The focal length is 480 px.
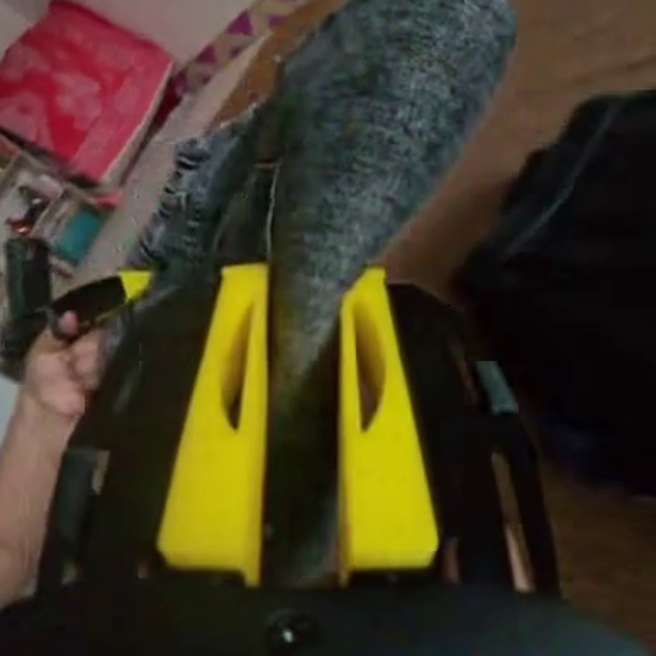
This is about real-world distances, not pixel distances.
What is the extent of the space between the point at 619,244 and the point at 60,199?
3.217 m

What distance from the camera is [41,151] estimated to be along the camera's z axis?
2.435m

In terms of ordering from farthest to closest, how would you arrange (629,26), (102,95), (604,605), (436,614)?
(102,95), (629,26), (604,605), (436,614)

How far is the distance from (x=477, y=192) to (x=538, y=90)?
0.550 ft

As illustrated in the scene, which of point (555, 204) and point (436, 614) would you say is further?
point (555, 204)

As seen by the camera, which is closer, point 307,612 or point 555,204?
point 307,612

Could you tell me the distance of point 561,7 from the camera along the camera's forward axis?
1.856ft

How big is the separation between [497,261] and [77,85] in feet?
9.512

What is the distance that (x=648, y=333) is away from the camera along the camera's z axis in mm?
236

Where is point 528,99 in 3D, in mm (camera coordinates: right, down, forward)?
(258, -282, 538)

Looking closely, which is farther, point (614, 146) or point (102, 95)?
point (102, 95)

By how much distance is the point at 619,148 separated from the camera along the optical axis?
302 millimetres

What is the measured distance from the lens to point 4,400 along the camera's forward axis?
7.615 feet

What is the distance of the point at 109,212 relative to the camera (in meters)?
2.765

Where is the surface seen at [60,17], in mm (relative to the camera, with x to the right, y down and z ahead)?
(-1626, -1829, 2243)

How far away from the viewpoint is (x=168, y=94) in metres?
2.677

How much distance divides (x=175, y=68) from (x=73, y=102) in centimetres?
66.3

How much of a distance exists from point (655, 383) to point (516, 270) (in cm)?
13.2

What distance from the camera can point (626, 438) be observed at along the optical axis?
27.2cm

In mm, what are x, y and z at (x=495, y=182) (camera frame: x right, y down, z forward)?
(195, -163, 520)

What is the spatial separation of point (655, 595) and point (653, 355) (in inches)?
6.28

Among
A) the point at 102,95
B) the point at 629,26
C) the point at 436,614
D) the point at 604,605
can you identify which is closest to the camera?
the point at 436,614

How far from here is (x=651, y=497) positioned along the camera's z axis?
272 mm
